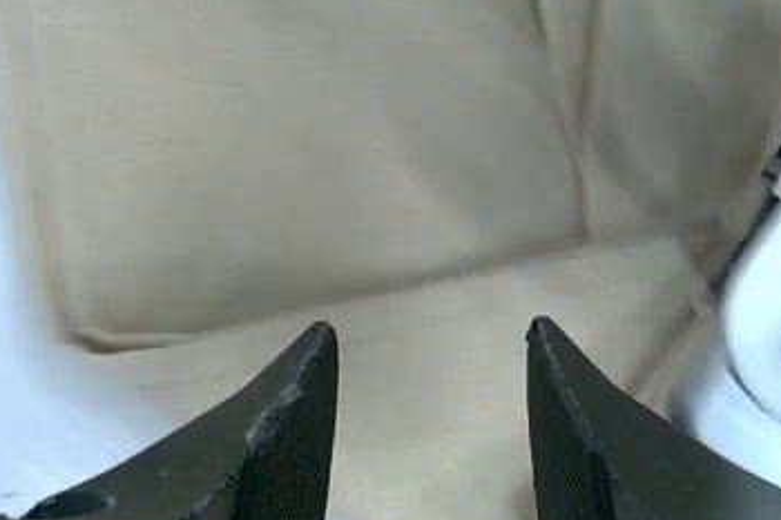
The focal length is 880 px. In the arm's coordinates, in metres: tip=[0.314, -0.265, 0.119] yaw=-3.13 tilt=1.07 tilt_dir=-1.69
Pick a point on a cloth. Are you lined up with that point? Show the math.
Cloth: at (369, 39)
Going straight down, the gripper lands at: (343, 356)
Offset right in the picture ≈ 0.005 m
Offset up in the picture ≈ 0.095 m
Picture right, in the arm's axes = (cos(yaw), sin(yaw)) = (cos(-3.13), sin(-3.13)) = (-1.000, -0.012)
Picture up, in the arm's axes = (-sin(yaw), cos(yaw)) = (0.012, -1.000)
Move = offset right × picture right + offset up × picture up = 0.005 × (-1.000, -0.012) + 0.095 × (0.012, -1.000) = (-0.004, -0.095) m
Goal = tip + move = (0.314, -0.265) + (-0.004, -0.095) = (0.310, -0.360) m
Distance to move = √((-0.004)² + (-0.095)²) = 0.095 m
Lined up (within 0.02 m)? 0.095 ≥ 0.02, so no
